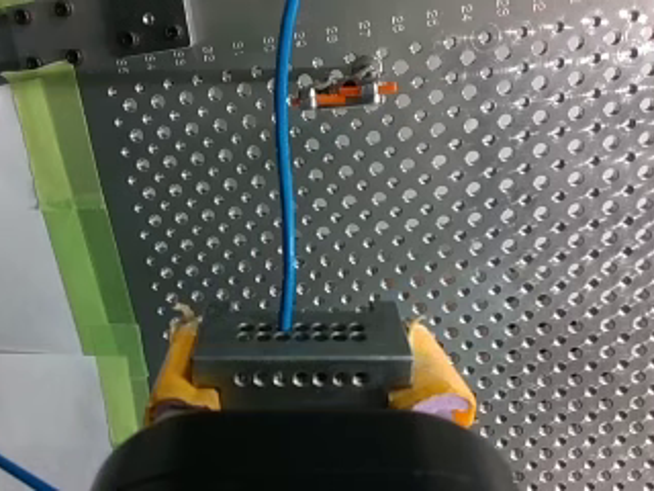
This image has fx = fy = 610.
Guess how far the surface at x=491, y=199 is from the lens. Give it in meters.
The depth is 0.407 meters.
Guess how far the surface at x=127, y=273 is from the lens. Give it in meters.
The depth is 0.450 meters.
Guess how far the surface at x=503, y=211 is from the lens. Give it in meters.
The depth is 0.405 meters.
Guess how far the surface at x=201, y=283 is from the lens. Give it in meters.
The depth is 0.446 meters.
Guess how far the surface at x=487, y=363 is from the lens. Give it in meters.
The depth is 0.439 meters.
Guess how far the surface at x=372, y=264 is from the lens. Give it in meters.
The depth is 0.426 meters.
